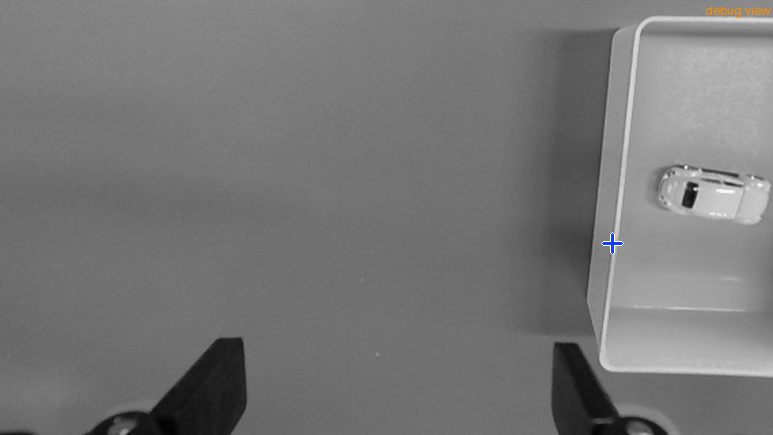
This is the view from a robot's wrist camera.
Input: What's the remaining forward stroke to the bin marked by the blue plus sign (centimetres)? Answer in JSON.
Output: {"answer_cm": 28.5}
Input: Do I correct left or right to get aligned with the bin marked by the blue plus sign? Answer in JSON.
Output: {"answer": "right"}
